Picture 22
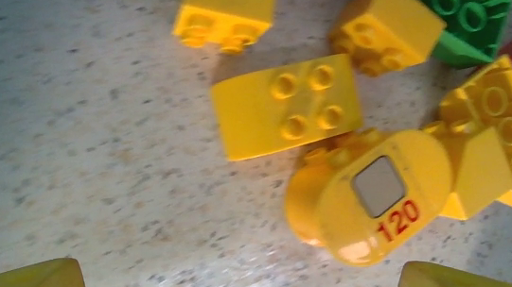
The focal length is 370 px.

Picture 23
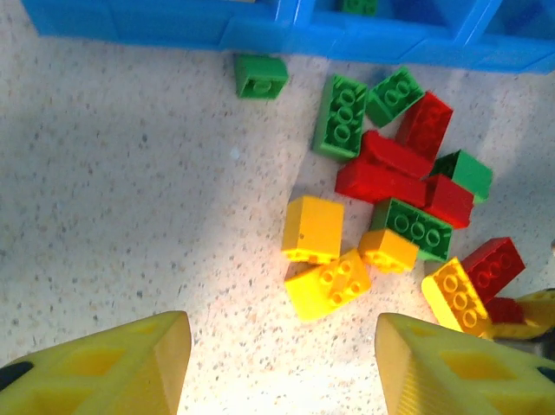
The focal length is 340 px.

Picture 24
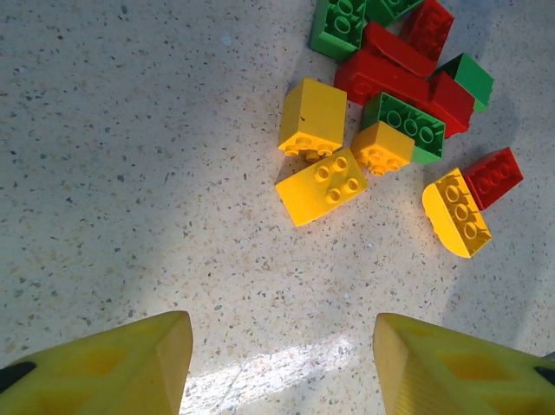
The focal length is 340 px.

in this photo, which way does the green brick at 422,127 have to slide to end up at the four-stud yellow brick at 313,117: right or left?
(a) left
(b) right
a
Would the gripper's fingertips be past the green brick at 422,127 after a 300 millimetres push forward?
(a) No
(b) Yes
b
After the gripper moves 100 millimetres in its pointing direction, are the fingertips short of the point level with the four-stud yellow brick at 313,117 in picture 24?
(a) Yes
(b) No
a
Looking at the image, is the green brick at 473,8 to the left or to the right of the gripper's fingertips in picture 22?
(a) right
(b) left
a
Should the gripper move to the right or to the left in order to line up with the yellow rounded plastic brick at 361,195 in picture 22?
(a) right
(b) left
a
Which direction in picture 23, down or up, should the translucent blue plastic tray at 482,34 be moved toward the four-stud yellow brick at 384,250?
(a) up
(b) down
b
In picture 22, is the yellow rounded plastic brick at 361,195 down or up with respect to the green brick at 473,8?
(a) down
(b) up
a
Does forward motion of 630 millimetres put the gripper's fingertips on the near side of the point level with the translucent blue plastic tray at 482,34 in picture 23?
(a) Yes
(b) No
b
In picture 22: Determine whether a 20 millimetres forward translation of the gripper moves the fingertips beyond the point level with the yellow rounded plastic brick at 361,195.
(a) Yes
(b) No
b
